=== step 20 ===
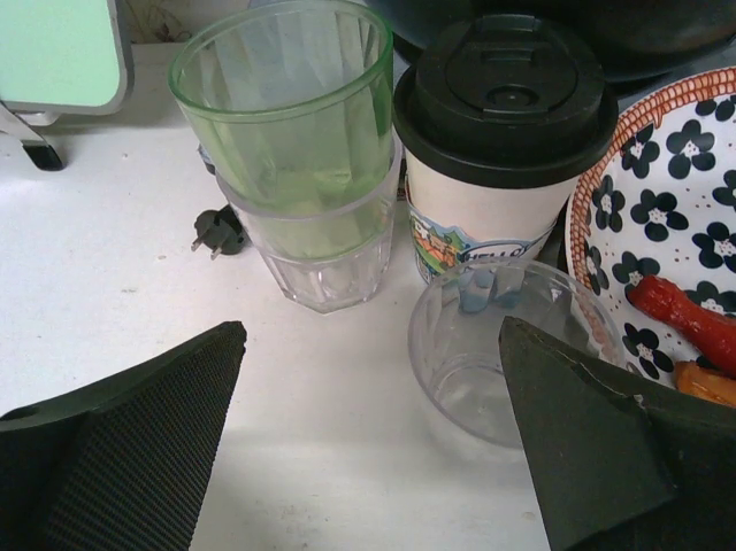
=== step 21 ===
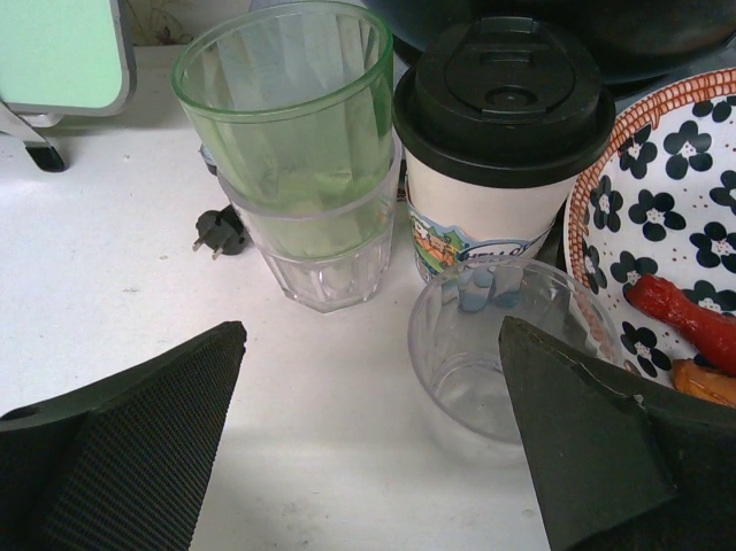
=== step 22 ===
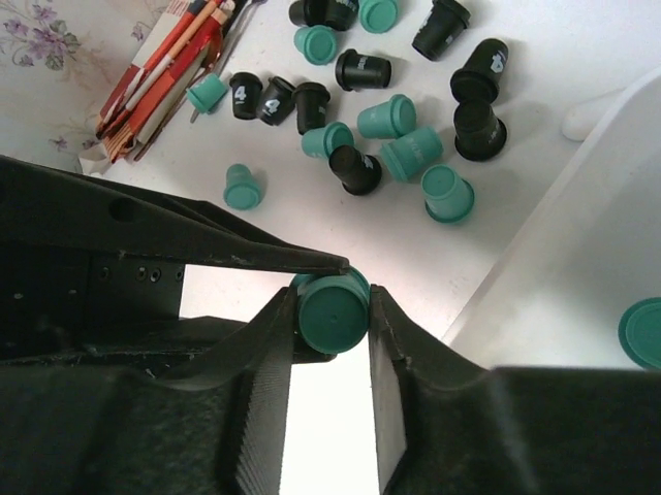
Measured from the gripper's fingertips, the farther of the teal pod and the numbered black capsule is the numbered black capsule.
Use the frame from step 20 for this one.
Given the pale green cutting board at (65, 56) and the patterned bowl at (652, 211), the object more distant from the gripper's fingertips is the pale green cutting board.
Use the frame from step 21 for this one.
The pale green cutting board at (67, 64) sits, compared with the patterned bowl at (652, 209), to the left in the photo.
